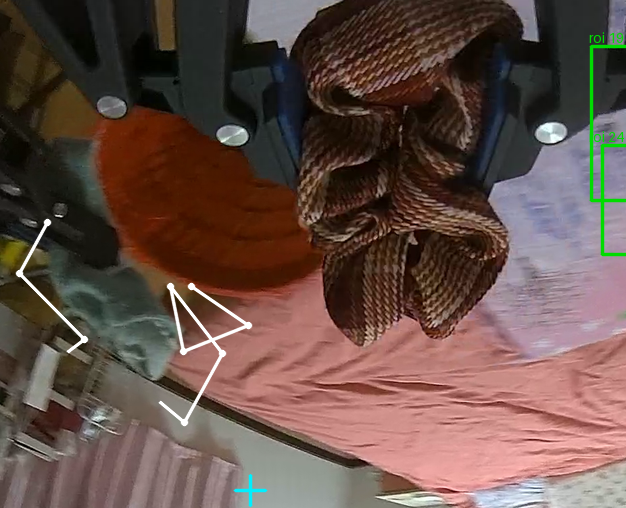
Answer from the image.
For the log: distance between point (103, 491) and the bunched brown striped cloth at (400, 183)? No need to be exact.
Somewhere around 91 in.
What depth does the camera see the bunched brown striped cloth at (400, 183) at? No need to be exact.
Maybe 4 in.
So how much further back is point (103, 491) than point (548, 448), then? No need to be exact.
By about 16 in.
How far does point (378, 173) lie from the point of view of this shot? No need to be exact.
Point (378, 173) sits about 4 in away.
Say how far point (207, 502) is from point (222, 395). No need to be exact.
Looks like 51 in.
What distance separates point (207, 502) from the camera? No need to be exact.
The depth is 81 in.
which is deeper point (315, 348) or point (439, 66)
point (315, 348)
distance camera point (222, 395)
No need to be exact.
That's 50 in.
